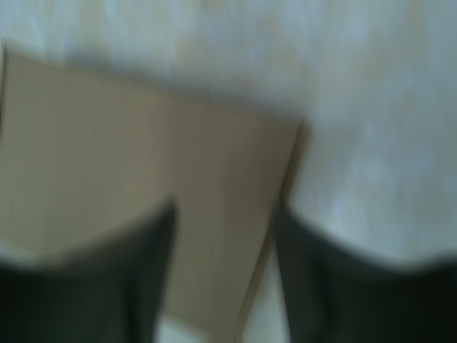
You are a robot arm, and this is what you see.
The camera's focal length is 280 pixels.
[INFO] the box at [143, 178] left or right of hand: Left
